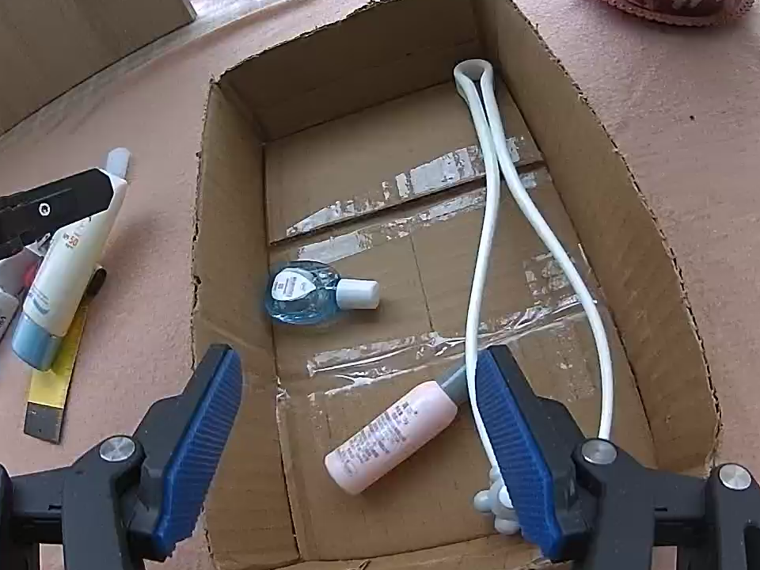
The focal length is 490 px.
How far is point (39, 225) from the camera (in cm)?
16.1
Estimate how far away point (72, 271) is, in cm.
27.8
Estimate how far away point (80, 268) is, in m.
0.28
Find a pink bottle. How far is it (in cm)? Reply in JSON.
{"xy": [413, 419], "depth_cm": 17.5}
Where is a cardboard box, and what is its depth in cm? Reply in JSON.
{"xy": [338, 152], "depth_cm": 28.2}
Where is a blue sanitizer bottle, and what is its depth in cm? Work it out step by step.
Pixel: (303, 294)
Edge pixels: (321, 264), (321, 323)
Apparent size = 323 - 264 = 59 px
Actual size ~ 2.8 cm
Distance = focal length * actual size / apparent size = 490 * 2.8 / 59 = 23.3 cm
